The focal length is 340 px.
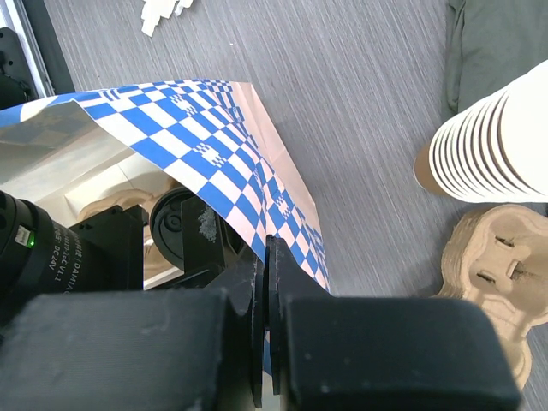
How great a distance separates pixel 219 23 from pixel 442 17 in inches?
11.11

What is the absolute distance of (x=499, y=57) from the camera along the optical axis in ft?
1.249

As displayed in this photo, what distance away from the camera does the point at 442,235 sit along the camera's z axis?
1.341ft

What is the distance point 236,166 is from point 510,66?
402 mm

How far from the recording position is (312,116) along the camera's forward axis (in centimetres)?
42.3

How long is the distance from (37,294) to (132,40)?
1.390ft

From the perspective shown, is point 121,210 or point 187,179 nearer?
point 187,179

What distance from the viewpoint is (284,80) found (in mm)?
426

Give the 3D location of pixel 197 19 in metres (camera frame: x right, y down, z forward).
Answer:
(-0.102, -0.243, 0.435)

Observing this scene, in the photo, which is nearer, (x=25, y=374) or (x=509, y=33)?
(x=25, y=374)

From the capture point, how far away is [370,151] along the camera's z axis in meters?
0.417

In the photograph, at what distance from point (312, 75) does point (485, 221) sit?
0.852 ft

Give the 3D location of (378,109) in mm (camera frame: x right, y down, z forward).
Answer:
(129, -120, 418)

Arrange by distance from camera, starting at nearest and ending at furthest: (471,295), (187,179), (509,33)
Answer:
(187,179) → (471,295) → (509,33)

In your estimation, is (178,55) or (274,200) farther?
(178,55)

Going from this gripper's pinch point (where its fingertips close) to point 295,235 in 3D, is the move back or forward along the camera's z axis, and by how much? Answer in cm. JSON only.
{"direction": "forward", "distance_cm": 3.1}

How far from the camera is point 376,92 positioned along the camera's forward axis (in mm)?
418

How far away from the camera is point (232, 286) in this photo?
89 mm

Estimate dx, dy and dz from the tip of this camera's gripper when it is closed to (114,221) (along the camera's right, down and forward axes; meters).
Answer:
(-0.078, -0.010, 0.019)

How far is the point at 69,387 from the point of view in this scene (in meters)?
0.030

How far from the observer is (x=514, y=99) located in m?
0.196

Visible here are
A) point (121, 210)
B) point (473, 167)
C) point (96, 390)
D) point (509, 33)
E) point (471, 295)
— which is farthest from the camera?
point (509, 33)

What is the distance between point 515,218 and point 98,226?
1.187 ft

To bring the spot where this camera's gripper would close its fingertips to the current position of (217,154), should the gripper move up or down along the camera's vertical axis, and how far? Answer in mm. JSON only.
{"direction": "up", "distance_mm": 38}

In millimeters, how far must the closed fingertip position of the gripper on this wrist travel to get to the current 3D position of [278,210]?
31

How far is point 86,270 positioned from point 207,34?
0.389 metres

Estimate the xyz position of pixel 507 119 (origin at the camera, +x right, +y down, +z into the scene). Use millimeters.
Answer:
(137, -51, 196)
